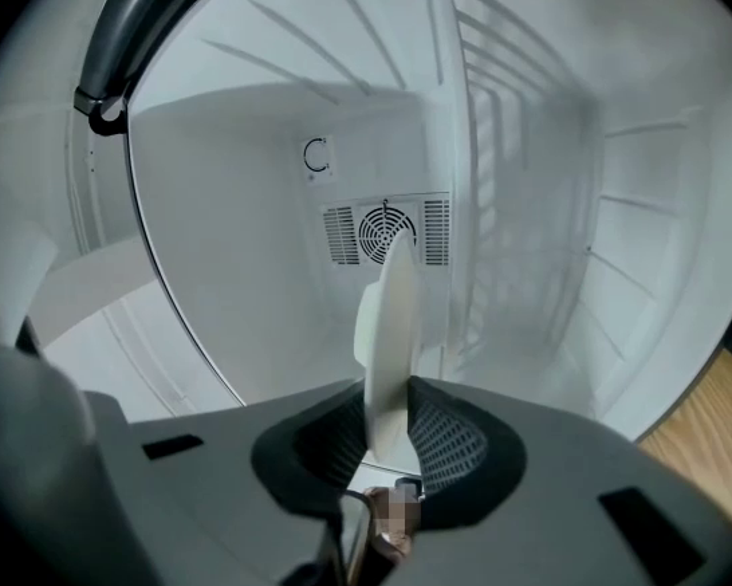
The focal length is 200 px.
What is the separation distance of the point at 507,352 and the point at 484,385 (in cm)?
6.8

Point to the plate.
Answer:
[390, 329]

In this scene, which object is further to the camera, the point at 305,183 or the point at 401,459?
the point at 305,183

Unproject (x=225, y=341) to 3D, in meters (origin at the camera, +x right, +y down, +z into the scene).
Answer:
(-0.151, 0.053, 0.198)

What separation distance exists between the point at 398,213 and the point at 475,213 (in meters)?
0.092

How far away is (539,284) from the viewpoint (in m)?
0.206

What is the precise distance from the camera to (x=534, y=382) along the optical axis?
0.633 feet

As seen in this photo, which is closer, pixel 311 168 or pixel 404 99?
pixel 404 99

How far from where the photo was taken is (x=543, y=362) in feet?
0.682

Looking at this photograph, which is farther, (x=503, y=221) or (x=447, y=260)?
(x=447, y=260)

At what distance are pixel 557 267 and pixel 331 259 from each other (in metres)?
0.315

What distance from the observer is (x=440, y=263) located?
0.250 m

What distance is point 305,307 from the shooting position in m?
0.310

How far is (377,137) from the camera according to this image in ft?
0.653

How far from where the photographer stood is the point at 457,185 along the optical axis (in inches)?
7.72

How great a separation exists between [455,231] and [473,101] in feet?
0.496

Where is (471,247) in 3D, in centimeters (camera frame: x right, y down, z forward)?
(12.9, -5.6, 22.4)

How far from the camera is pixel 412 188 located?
0.216 metres
